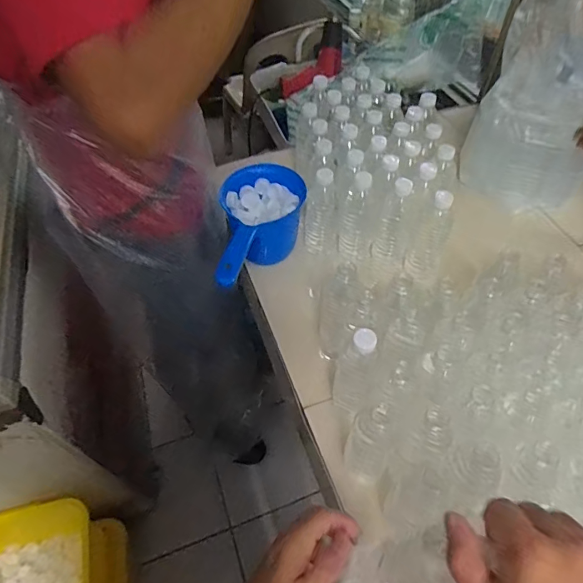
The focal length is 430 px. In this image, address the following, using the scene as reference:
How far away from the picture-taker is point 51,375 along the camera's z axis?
0.765 m

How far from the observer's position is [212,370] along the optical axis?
1221 millimetres

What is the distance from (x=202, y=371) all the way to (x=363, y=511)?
754 mm

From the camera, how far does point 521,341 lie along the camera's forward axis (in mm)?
526

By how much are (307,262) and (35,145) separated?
476mm

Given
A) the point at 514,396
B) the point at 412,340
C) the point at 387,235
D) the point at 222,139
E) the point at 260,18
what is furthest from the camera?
the point at 222,139

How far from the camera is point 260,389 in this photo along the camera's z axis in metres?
1.280

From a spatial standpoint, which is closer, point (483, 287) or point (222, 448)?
point (483, 287)

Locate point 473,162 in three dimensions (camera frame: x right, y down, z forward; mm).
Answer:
(370, -261, 881)

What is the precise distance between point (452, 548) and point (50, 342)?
72.6 centimetres

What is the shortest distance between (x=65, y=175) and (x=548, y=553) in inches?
27.59

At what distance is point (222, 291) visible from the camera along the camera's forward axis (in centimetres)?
108.1

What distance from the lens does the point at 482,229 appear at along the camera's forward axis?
800 mm

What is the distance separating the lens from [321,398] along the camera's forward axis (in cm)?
64.4

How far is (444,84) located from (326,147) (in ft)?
1.726

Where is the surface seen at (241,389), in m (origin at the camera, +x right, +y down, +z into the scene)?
(-0.147, 0.287, 1.267)

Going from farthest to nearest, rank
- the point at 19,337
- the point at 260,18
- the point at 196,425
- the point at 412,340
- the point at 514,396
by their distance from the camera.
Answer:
the point at 260,18 > the point at 196,425 > the point at 19,337 > the point at 412,340 > the point at 514,396

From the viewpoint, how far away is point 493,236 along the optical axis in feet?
2.652

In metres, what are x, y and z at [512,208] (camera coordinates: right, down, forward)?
(0.430, -0.161, 0.843)

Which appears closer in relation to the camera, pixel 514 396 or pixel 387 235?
pixel 514 396

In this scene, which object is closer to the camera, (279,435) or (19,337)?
(19,337)

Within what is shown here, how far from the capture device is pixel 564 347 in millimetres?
513

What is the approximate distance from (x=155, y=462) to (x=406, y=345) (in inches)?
37.41
